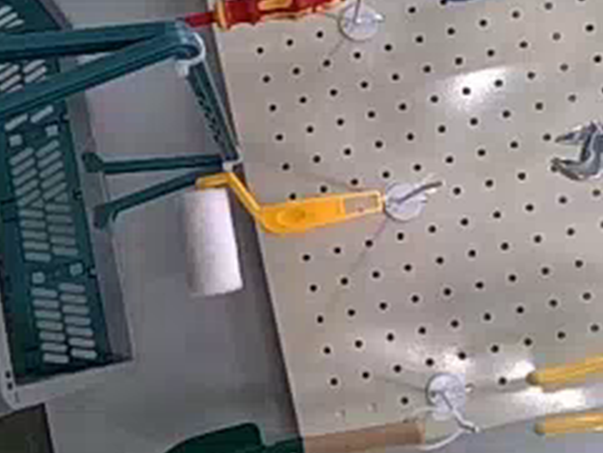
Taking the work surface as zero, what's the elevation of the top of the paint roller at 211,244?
139 millimeters
